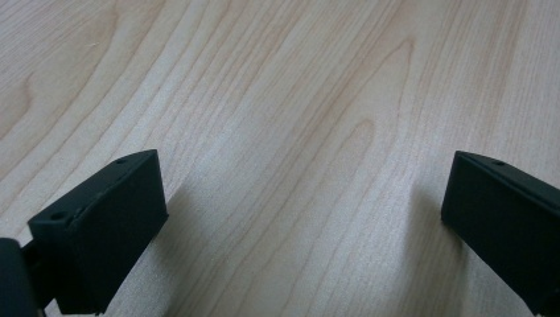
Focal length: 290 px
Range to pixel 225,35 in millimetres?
128 mm.
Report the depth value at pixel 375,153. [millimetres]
104 mm.
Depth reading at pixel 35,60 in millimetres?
123 mm.
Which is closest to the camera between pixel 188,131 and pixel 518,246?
Pixel 518,246.
